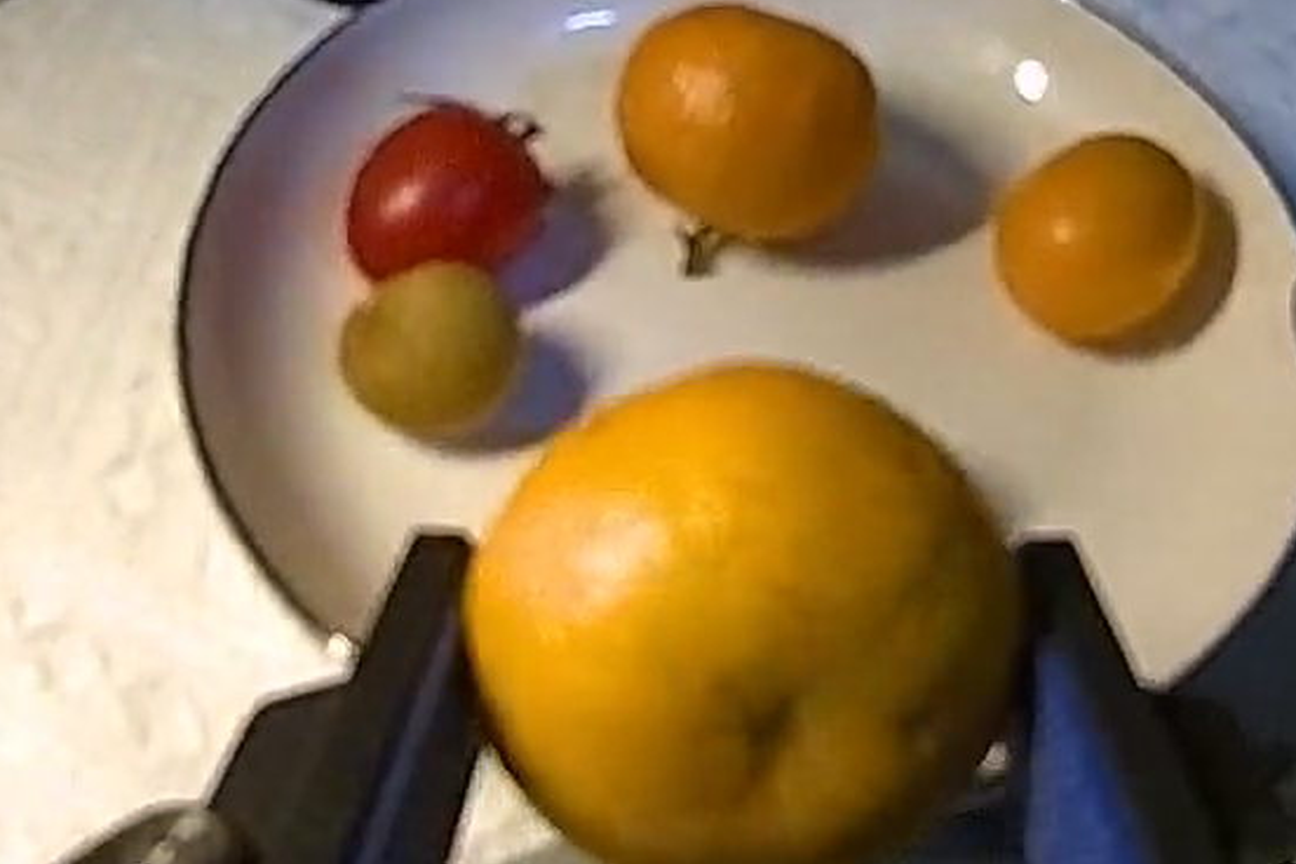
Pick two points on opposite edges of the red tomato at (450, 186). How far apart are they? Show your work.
Real span ≈ 3.1 cm
Endpoints: (351, 195), (545, 178)
Apparent span = √((545 - 351)² + (195 - 178)²) = 195 px
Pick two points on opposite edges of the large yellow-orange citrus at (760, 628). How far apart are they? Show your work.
Real span ≈ 4.0 cm
Endpoints: (490, 718), (1005, 547)
Apparent span = √((1005 - 490)² + (718 - 547)²) = 543 px
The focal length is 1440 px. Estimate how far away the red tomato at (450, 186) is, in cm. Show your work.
Depth = focal length × real span / apparent span = 1440 × 3.1 / 195 = 22.9 cm
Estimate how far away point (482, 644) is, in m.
0.103
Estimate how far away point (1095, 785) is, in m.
0.087
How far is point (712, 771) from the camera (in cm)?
9.5
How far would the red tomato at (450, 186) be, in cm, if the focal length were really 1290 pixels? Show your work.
Depth = focal length × real span / apparent span = 1290 × 3.1 / 195 = 20.5 cm
